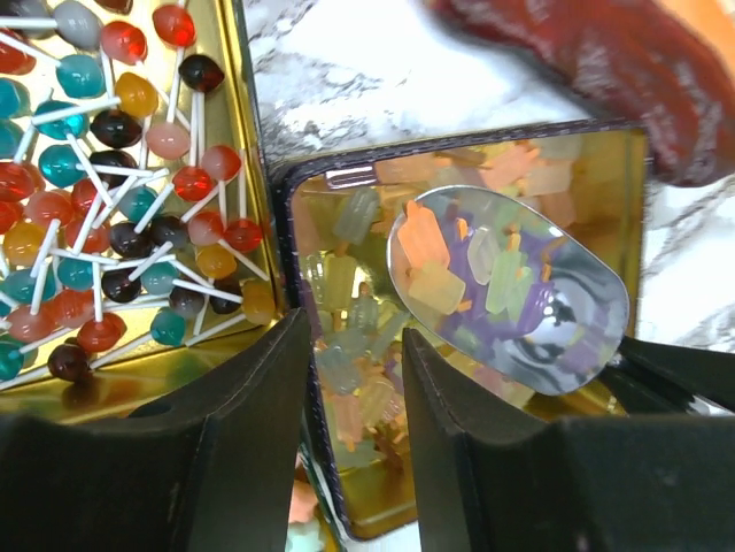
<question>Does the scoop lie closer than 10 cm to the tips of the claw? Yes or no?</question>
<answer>Yes</answer>
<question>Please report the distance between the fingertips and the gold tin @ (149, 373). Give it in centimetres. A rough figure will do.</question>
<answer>It measures 10 cm.</answer>
